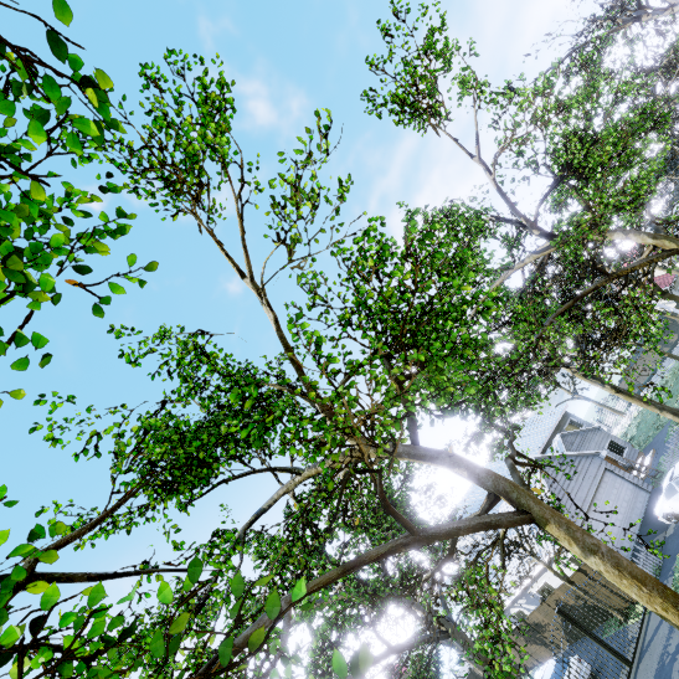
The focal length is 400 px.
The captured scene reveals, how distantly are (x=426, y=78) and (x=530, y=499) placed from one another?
13.4m

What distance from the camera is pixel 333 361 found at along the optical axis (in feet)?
14.5

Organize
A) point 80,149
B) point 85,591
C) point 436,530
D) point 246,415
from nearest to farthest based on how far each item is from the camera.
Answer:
point 80,149
point 85,591
point 246,415
point 436,530

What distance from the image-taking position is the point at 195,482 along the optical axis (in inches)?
326

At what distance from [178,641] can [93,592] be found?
51 cm

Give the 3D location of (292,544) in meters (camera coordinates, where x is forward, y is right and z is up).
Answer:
(8.54, -1.03, -4.52)

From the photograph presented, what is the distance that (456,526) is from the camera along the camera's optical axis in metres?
6.99

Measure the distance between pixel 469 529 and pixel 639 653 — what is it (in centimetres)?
1520

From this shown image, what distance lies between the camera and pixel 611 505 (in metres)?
21.8

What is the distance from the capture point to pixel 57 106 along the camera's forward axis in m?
2.32

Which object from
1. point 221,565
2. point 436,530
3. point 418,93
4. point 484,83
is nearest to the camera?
point 436,530

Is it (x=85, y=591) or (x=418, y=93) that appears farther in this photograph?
(x=418, y=93)

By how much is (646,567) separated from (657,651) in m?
4.28

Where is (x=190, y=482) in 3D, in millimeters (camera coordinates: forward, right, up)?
(8086, -3064, -2968)

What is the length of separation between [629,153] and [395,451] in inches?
593

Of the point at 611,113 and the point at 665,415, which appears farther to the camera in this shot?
the point at 665,415

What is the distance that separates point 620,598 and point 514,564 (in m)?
8.20

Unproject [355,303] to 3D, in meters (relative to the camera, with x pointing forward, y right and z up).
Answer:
(5.25, 0.22, 0.46)

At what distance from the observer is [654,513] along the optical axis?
2057cm

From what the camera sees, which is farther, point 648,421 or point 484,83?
point 648,421

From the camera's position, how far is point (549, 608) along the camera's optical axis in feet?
70.8

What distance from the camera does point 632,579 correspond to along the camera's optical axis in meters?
5.79

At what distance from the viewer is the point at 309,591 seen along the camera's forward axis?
6413mm
